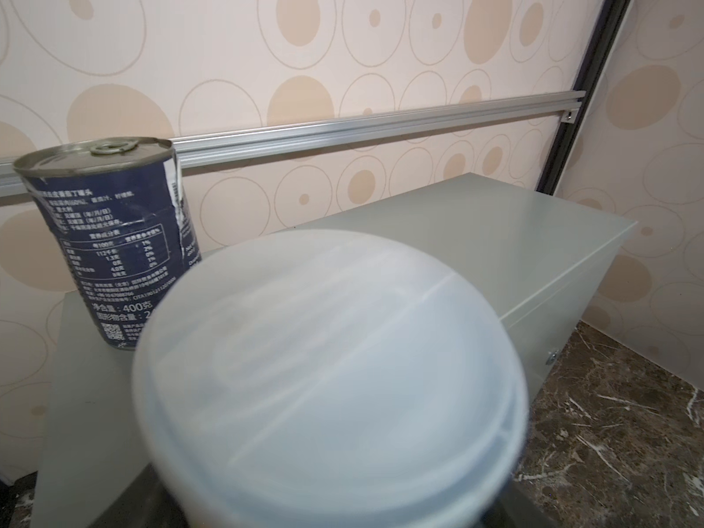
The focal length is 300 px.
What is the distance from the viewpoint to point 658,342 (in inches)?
28.37

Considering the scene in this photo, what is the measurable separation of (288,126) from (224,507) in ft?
1.32

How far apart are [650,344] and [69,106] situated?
1104 mm

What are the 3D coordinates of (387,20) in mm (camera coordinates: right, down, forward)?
(47, -317, 418)

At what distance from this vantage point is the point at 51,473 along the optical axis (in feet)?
0.39

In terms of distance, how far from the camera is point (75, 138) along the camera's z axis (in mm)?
289

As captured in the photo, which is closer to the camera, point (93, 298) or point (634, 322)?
point (93, 298)

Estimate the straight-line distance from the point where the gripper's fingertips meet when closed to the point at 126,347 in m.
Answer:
0.15

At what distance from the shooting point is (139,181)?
137mm

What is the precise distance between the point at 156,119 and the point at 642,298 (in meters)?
0.98

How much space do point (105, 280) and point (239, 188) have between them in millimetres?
290

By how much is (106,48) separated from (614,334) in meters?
1.08

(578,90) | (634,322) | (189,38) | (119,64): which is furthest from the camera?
(634,322)

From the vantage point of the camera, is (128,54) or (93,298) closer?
(93,298)

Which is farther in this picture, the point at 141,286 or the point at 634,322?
the point at 634,322

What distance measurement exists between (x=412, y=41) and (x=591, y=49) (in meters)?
0.47

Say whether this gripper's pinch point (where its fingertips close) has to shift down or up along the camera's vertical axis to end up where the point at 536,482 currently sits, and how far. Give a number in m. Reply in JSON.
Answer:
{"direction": "down", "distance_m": 0.251}

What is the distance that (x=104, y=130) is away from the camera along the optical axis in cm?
30.0

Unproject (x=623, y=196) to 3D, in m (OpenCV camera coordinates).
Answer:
(0.581, -0.138, 0.707)

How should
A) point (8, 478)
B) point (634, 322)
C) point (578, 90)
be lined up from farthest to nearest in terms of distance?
1. point (634, 322)
2. point (578, 90)
3. point (8, 478)

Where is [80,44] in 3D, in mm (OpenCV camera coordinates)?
(-267, -202, 262)

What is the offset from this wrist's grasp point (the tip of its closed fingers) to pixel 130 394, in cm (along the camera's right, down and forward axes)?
(-11.2, 1.6, 5.7)

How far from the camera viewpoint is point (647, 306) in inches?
28.39

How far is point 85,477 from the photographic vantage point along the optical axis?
0.12 metres

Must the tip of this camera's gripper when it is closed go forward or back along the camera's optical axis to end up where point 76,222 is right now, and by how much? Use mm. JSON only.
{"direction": "forward", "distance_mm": 35}

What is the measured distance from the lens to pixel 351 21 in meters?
0.39

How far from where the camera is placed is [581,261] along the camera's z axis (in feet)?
0.95
